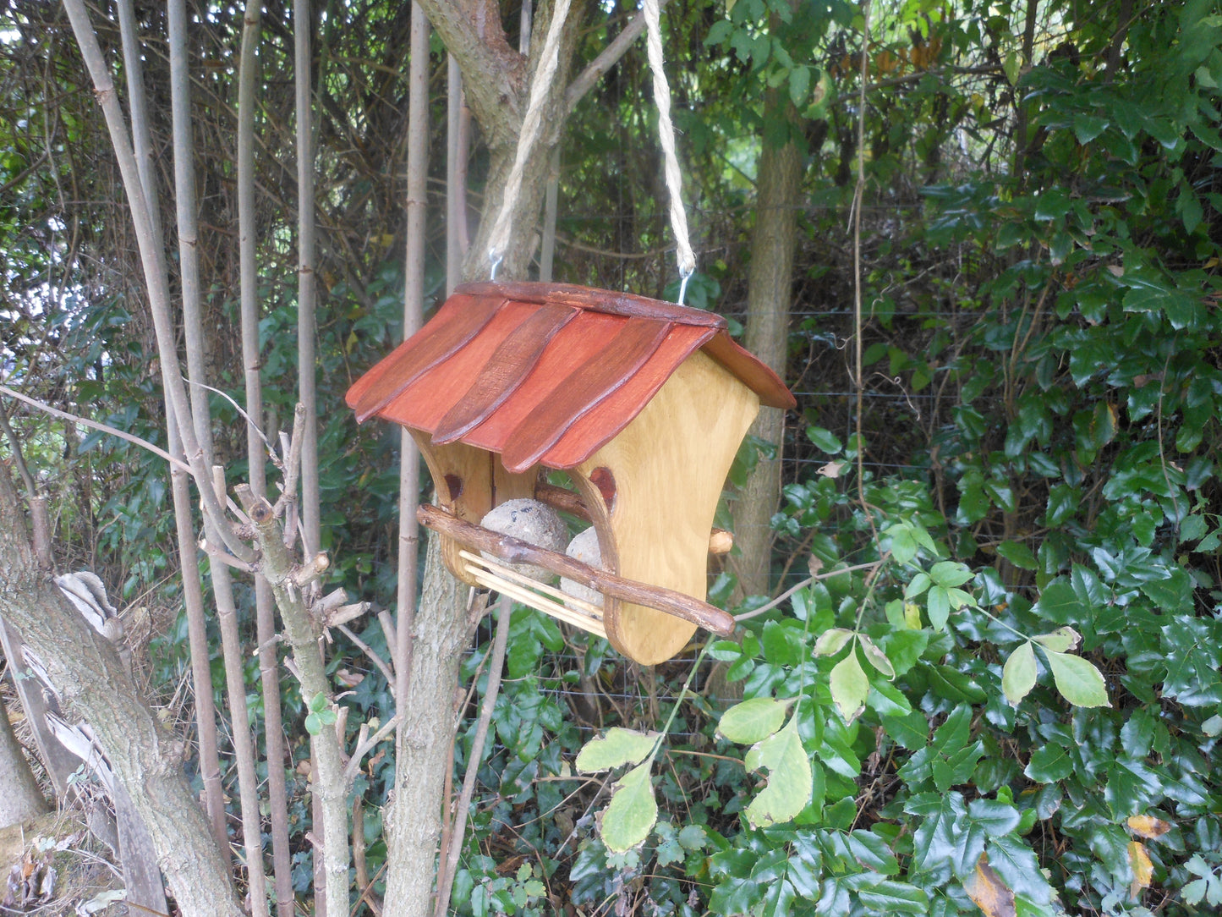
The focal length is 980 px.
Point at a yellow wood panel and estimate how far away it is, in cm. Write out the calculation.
Pixel: (670, 496)
Opposite edges: (633, 658), (702, 354)
Size in the image = sqrt((702 - 633)**2 + (658 - 354)**2) = 312 px
Physical size ~ 20.1 cm
Distance from the camera = focal length * physical size / size in the image = 980 * 20.1 / 312 = 63.1 cm
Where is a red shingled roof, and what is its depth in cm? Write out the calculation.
Pixel: (545, 368)
Opposite edges: (347, 394), (772, 372)
Size in the image = sqrt((772 - 347)**2 + (394 - 372)**2) = 426 px
Physical size ~ 26.5 cm
Distance from the camera = focal length * physical size / size in the image = 980 * 26.5 / 426 = 61.0 cm
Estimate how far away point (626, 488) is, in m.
0.604
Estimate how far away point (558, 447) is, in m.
0.536
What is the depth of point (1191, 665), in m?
0.940
